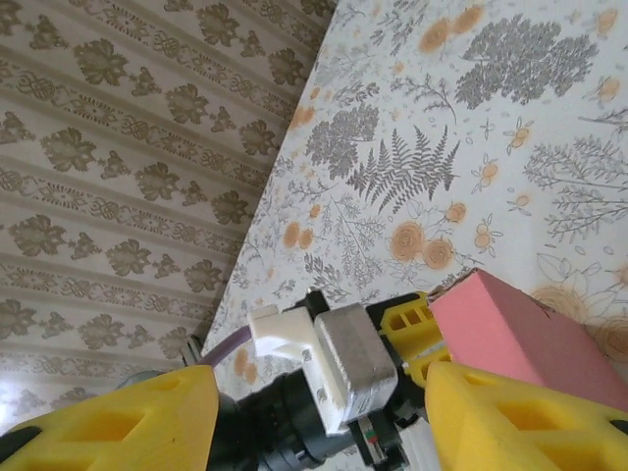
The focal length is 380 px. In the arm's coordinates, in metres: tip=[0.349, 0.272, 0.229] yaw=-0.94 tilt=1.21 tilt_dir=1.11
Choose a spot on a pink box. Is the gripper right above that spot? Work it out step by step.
Pink box: at (497, 331)
Going straight down, the gripper lands at: (626, 421)
Offset right in the image ≈ 0.007 m (measured in the arm's xy plane; from this camera angle, the point appears left of the landing spot)
Offset up in the image ≈ 0.025 m
Image right, in the arm's axes = (cos(yaw), sin(yaw)) = (cos(-0.94), sin(-0.94)) = (0.590, -0.808)
Image up, in the arm's axes = (-sin(yaw), cos(yaw)) = (0.808, 0.590)
Move = offset right × image right + offset up × image up = 0.007 × (0.590, -0.808) + 0.025 × (0.808, 0.590) = (0.024, 0.009) m
New position = tip + move = (0.349, 0.272) + (0.024, 0.009) = (0.373, 0.281) m
Length of the move = √(0.024² + 0.009²) = 0.026 m
Lined up (within 0.02 m)? 0.026 ≥ 0.02, so no
